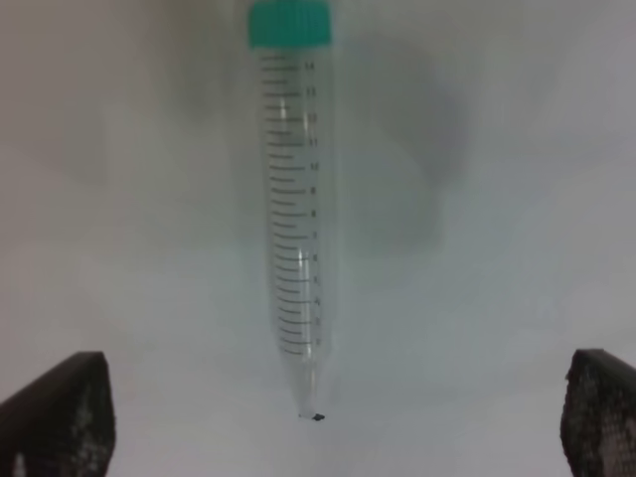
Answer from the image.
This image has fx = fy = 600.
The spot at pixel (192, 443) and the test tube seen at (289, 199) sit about 9 cm from each other.
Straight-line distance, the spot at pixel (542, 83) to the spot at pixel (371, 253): 7 cm.
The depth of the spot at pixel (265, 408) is 21 cm.
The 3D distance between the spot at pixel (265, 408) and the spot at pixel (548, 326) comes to 10 cm.
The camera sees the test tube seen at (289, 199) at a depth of 19 cm.
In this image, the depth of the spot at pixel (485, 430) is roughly 21 cm.
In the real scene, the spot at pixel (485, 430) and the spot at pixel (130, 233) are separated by 14 cm, point to point.
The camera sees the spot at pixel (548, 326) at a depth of 20 cm.
